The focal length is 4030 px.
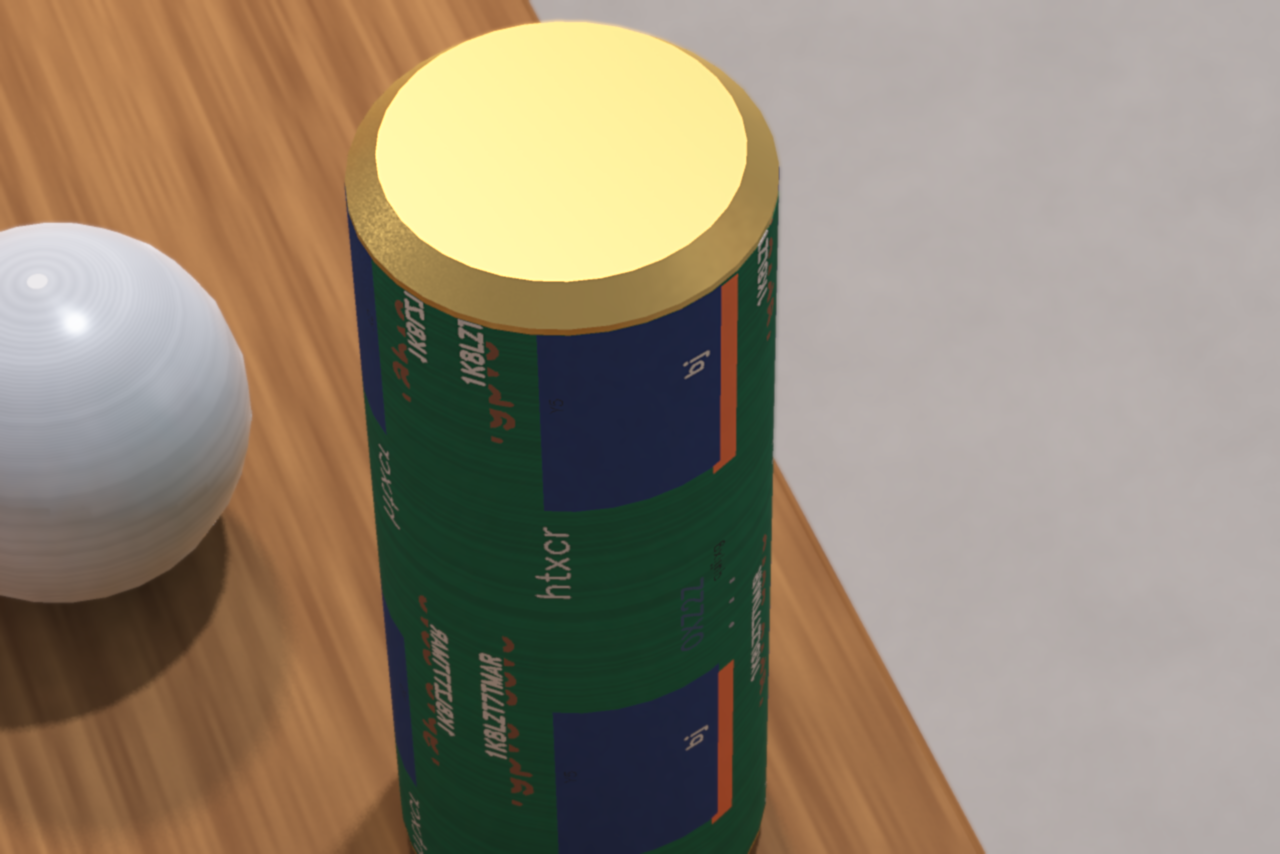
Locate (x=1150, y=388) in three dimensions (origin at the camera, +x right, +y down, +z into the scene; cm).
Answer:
(18.4, -1.4, 145.4)

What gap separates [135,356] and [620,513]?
108 millimetres

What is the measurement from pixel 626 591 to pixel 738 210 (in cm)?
5.7

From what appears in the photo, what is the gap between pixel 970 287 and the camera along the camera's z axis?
1488 mm

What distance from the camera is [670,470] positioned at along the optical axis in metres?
0.50

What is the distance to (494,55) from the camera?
1.636 ft

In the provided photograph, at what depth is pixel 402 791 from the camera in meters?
0.57

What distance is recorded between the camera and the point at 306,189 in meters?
0.67

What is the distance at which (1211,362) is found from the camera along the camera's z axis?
4.797ft

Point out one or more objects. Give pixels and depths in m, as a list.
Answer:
- ball (109, 413): 0.576 m

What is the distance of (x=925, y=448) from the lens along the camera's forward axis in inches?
56.53

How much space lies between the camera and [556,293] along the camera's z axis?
473 mm

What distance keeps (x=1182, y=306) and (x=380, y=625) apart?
90.6 centimetres

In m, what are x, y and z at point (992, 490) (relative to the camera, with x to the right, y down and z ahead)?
(0.125, 0.022, 1.422)

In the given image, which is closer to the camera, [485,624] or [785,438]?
[485,624]

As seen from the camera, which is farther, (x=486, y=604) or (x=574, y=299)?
(x=486, y=604)

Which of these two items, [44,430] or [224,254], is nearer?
[44,430]

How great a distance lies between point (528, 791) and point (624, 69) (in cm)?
10.4
